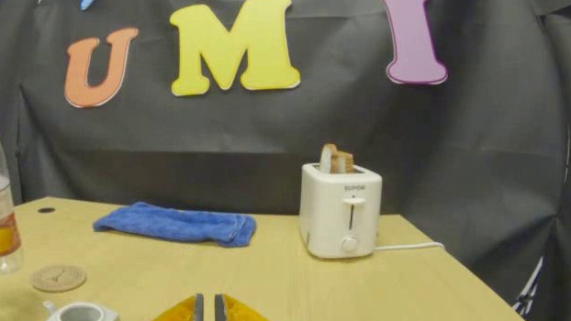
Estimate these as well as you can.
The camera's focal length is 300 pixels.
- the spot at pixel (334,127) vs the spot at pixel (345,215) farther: the spot at pixel (334,127)
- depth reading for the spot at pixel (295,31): 66 centimeters
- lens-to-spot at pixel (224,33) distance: 71 centimeters
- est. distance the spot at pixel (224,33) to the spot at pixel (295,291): 69 centimeters
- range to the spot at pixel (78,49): 85 centimeters
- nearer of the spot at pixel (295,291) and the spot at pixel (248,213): the spot at pixel (295,291)
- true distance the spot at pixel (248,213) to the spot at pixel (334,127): 32 centimeters
